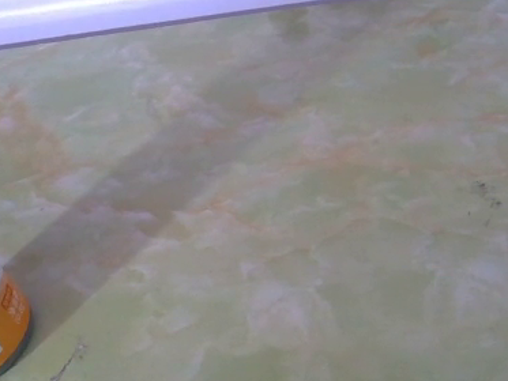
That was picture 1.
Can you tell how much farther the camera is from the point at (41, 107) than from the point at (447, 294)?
By about 6.6 inches.

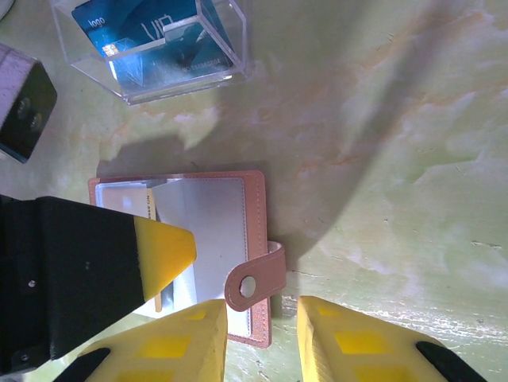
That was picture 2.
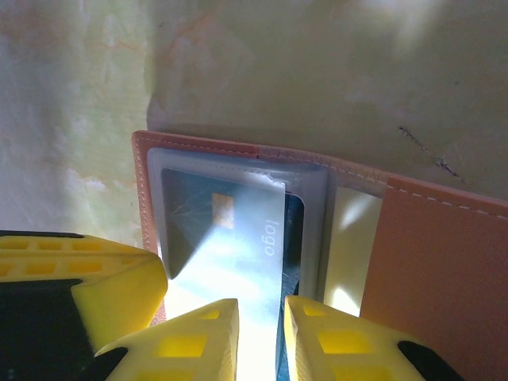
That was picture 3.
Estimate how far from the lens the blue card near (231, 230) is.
It's 3.8 inches away.

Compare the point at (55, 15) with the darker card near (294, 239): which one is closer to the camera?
The darker card near (294, 239) is the nearer one.

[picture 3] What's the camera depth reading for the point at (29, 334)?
It's roughly 3.2 inches from the lens.

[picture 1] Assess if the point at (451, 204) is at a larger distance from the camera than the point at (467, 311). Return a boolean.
True

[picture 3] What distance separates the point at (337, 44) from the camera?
That's 3.1 inches.

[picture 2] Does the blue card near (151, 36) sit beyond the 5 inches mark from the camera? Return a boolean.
True

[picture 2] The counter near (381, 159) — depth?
Roughly 6.0 inches.

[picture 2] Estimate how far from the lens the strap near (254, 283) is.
The depth is 5.7 inches.

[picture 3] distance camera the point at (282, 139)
3.8 inches, roughly.

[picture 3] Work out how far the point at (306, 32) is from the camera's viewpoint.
The point at (306, 32) sits about 3.3 inches away.

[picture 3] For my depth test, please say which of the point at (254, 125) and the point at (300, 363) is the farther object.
The point at (254, 125), by depth.

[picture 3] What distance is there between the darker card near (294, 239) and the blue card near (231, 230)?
About 0.8 inches apart.

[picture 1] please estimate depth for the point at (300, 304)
Somewhere near 8.1 inches.

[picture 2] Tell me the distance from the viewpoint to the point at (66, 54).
7.7 inches from the camera.

